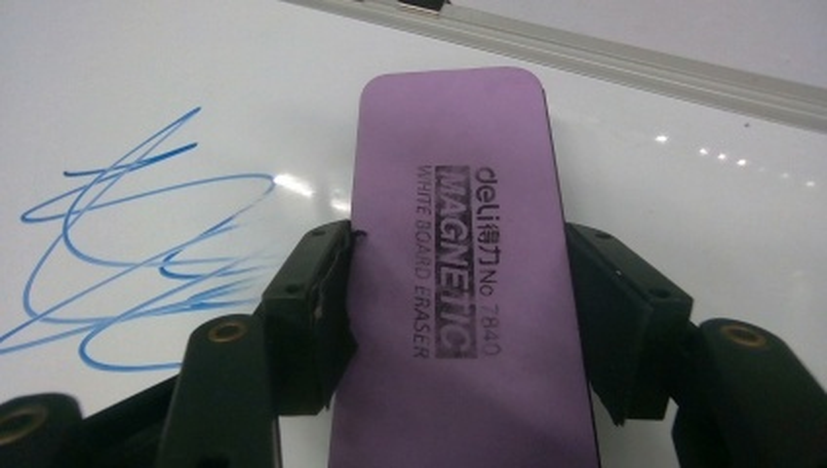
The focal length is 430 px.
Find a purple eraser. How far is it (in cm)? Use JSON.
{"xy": [463, 392], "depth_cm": 7.6}
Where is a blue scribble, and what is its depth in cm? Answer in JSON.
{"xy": [207, 283], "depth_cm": 12.8}
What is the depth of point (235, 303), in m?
0.12
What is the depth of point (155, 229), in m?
0.14
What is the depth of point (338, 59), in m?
0.16
